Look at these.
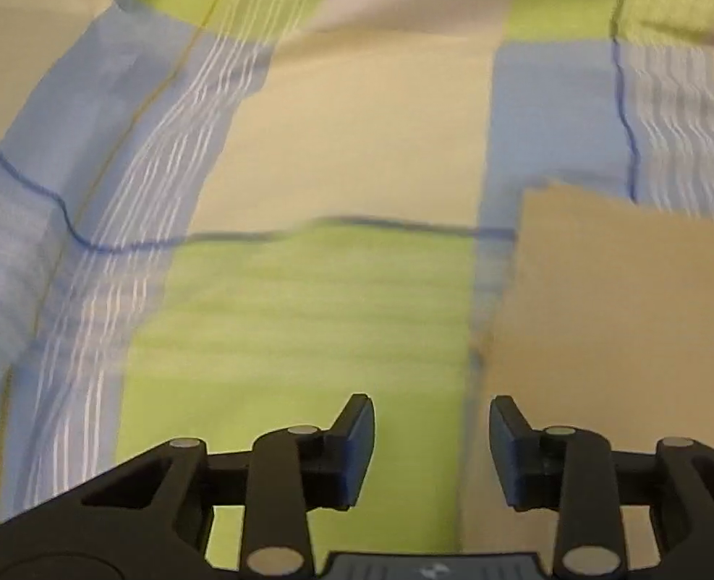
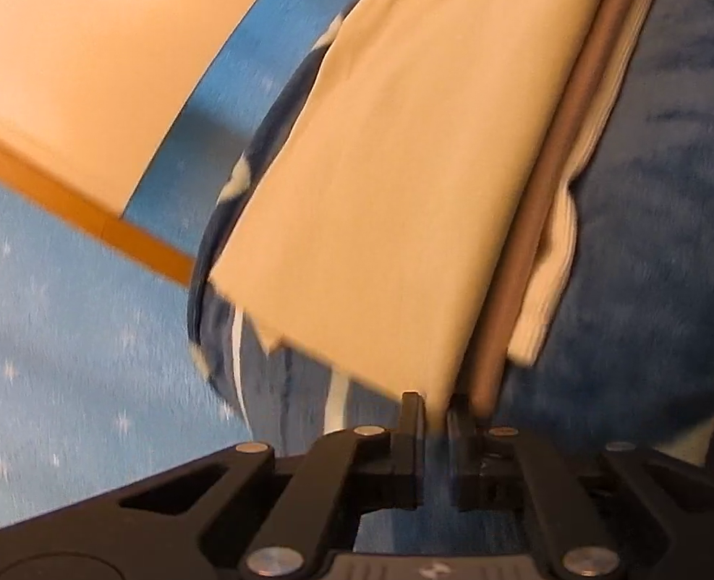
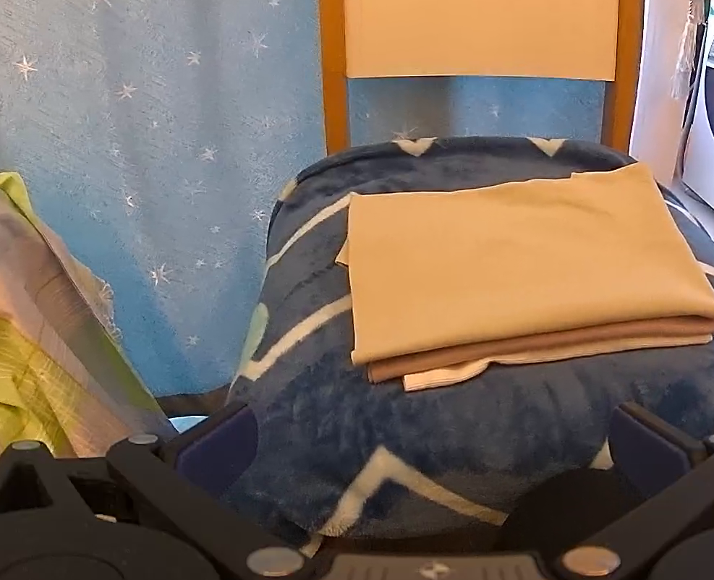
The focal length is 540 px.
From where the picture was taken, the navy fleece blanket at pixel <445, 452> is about thirty-two centimetres away.
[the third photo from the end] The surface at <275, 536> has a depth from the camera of seven centimetres.
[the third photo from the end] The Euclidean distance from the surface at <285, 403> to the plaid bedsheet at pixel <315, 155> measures thirteen centimetres.
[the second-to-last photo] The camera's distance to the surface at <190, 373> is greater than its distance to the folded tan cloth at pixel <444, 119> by thirty-six centimetres.
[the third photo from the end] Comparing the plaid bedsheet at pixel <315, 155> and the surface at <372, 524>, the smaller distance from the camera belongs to the surface at <372, 524>.
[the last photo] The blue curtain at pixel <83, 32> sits fifty-four centimetres from the camera.
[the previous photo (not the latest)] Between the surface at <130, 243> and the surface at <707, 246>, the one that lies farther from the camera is the surface at <130, 243>.
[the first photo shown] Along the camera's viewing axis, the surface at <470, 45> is thirty-one centimetres out.
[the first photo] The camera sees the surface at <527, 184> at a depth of twenty-five centimetres.
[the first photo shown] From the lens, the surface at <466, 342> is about twenty-two centimetres away.
